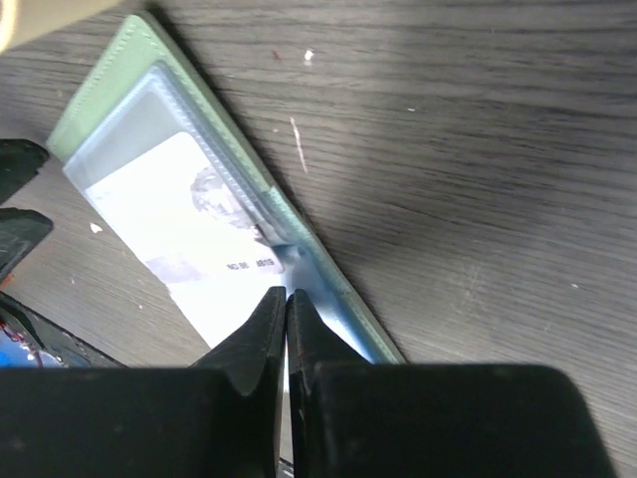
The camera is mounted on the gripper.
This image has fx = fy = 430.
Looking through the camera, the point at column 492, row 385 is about 3.3 centimetres away.
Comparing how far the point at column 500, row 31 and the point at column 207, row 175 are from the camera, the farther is the point at column 207, row 175.
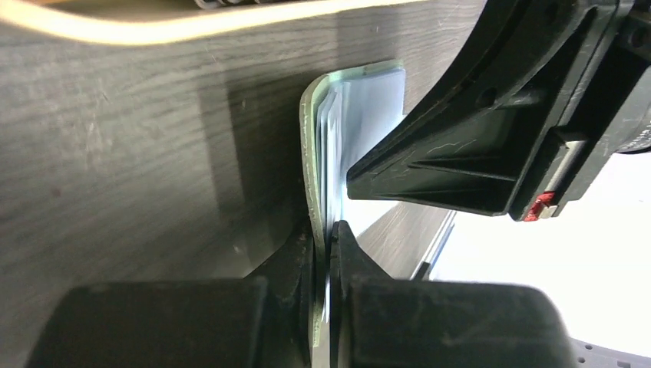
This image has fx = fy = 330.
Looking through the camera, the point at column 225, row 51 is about 10.4 centimetres away.
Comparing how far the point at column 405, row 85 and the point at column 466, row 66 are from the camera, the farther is the point at column 405, row 85.
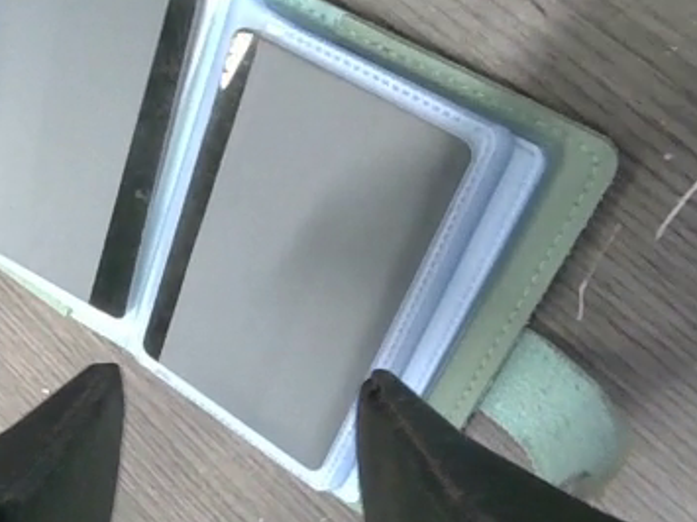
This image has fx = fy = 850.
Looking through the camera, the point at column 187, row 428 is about 22.3 centimetres away.
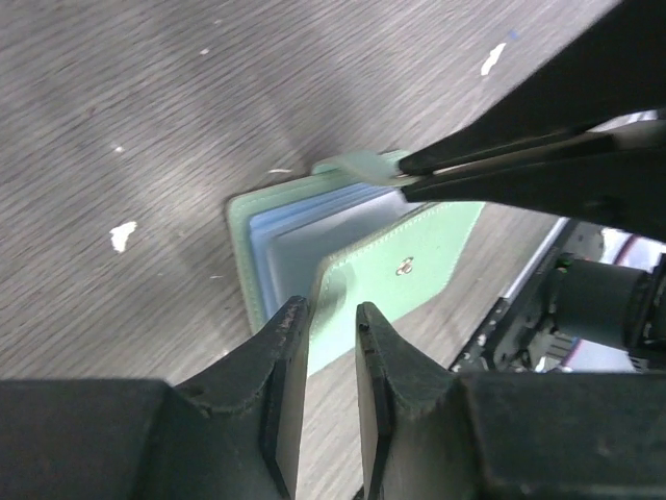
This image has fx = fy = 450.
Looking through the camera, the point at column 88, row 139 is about 13.4 centimetres away.
